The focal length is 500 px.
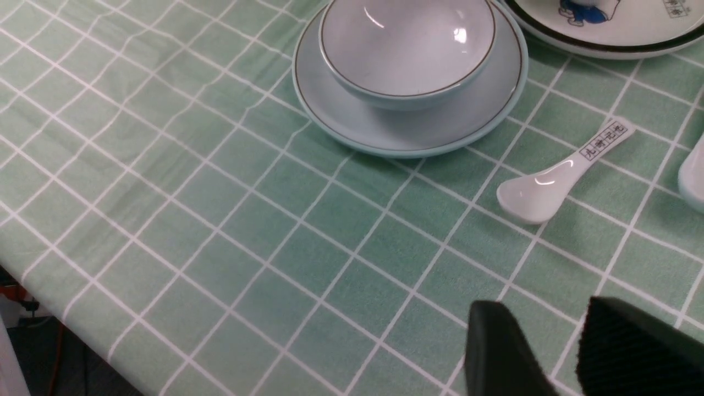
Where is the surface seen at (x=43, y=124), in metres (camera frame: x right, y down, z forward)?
(-0.271, -0.071, 0.427)

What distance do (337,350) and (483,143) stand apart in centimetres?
18.6

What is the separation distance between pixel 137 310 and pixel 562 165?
0.313m

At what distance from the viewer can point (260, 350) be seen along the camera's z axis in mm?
324

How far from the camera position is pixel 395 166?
1.232ft

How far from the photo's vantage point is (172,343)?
1.089 feet

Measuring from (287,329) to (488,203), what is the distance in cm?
16.5

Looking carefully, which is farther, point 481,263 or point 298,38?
point 298,38

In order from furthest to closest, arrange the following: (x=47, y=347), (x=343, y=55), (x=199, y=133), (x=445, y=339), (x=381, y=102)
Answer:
(x=47, y=347)
(x=199, y=133)
(x=343, y=55)
(x=381, y=102)
(x=445, y=339)

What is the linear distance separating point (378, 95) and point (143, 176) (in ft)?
0.644

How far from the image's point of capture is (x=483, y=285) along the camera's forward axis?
1.083ft

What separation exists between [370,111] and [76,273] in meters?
0.247

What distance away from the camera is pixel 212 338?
0.331 m

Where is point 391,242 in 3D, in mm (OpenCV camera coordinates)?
(21, 25, 349)

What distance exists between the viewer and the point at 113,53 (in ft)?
1.491

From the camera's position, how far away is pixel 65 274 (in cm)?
36.2

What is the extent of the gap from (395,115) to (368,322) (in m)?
0.160

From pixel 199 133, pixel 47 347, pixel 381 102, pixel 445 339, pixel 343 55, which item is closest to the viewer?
pixel 445 339

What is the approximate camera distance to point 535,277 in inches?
12.97

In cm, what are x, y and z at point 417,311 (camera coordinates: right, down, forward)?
(3.7, 6.8, 32.6)

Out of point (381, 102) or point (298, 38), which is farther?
point (298, 38)

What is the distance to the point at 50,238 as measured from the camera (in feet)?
1.235

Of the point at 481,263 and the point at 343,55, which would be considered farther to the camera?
the point at 343,55
